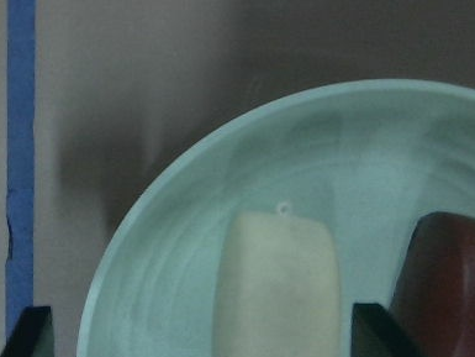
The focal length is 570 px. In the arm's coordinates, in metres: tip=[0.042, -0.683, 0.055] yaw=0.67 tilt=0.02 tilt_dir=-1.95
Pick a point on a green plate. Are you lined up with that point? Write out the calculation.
Green plate: at (367, 156)
Where the gripper would land: (192, 266)
Error right in the picture ≈ 0.062 m
Error up in the picture ≈ 0.039 m
Picture right, in the arm's axes = (cos(yaw), sin(yaw)) = (cos(0.67), sin(0.67)) = (0.784, 0.621)
Picture up, in the arm's axes = (-sin(yaw), cos(yaw)) = (-0.621, 0.784)
Move = error right * picture right + error up * picture up = 0.062 * (0.784, 0.621) + 0.039 * (-0.621, 0.784) = (0.024, 0.069) m
Target = tip + move = (0.042, -0.683) + (0.024, 0.069) = (0.066, -0.614) m
Distance to move = sqrt(0.024^2 + 0.069^2) = 0.073 m
Lined up (within 0.02 m)? 0.073 >= 0.02, so no
